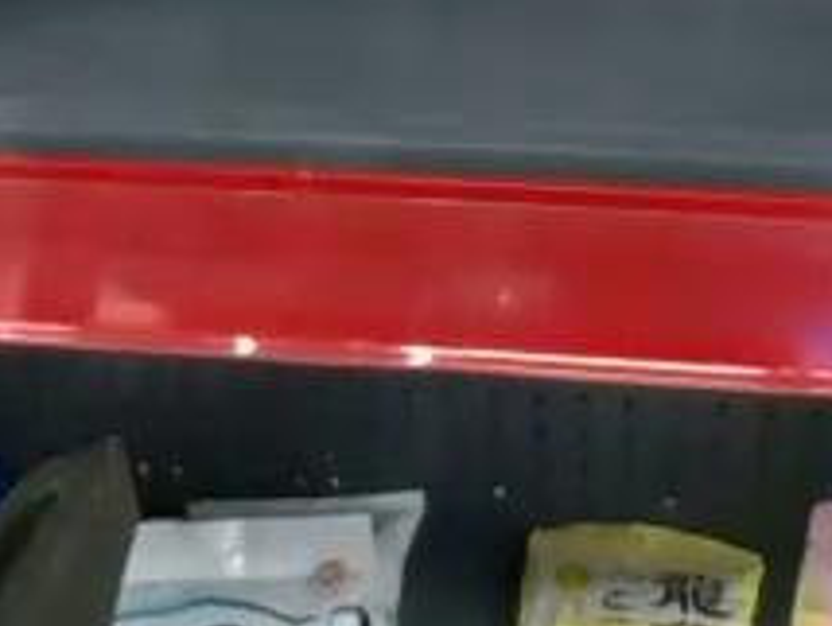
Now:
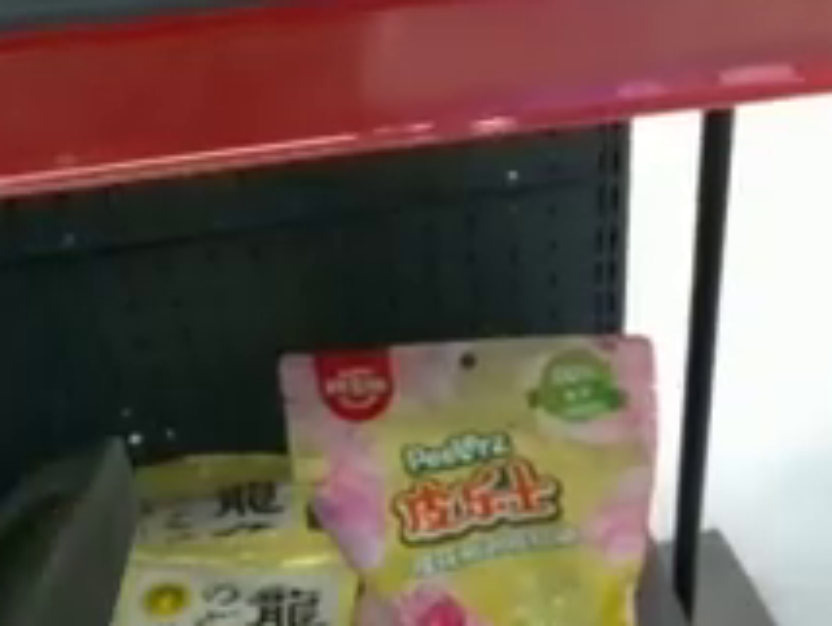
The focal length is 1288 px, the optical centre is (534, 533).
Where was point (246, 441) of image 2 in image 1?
[699, 524]
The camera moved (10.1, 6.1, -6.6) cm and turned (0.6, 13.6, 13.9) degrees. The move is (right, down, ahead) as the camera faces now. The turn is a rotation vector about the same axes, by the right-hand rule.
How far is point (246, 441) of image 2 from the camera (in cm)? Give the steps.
Same point in image 1: (699, 524)
Lens distortion: small
With the camera's turn undone = (699, 524) rotated by (-0.6, -13.6, -13.9) degrees = (389, 535)
Shift in x = 389 − 246 = 143 px
Pixels from centre = 389 − 534 = -145 px
Depth = (focal length × move right − pixels from centre × move ahead) / shift = (1288 × 10.1 − (-145) × (-6.6)) / 143 = (13008.8 − 957) / 143 = 12051.8 / 143 = 84.3 cm
